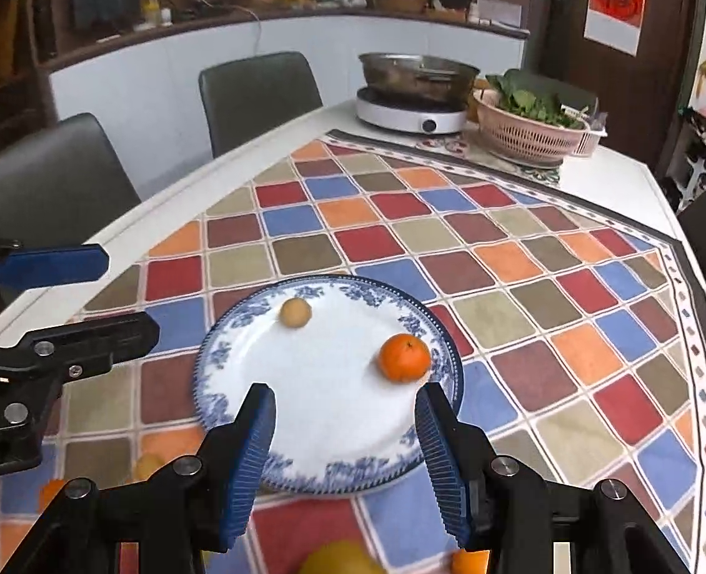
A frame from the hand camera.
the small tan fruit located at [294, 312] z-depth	0.337 m
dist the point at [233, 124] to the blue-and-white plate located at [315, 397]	0.757 m
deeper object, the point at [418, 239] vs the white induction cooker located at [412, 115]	the white induction cooker located at [412, 115]
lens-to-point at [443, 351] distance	0.319 m
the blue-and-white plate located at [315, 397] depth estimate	0.293 m
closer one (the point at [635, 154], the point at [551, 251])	the point at [551, 251]
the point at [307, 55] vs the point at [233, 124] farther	the point at [307, 55]
